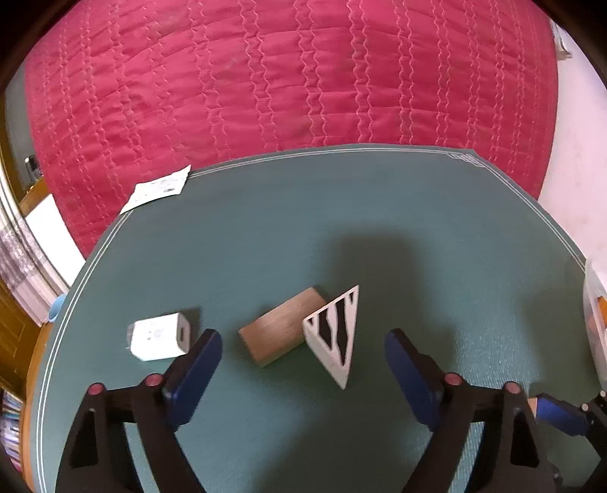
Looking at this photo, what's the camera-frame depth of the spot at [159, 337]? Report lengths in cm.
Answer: 13.7
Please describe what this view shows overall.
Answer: A dark green surface with pale line edging holds a few small items, including a plain wooden block, a striped triangular piece and a small white object. Dark gripper fingers with blue pads reach in from the bottom, and a slip of paper lies near the far left edge. Behind the surface is a stitched pinkish-red fabric, with part of a translucent container at the right.
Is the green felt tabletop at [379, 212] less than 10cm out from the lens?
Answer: No.
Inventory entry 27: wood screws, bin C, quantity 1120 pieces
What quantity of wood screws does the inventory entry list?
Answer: The entry lists 1120 pieces.
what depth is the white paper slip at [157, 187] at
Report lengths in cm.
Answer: 37.2
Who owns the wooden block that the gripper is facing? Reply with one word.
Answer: Unknown
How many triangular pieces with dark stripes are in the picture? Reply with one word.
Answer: One
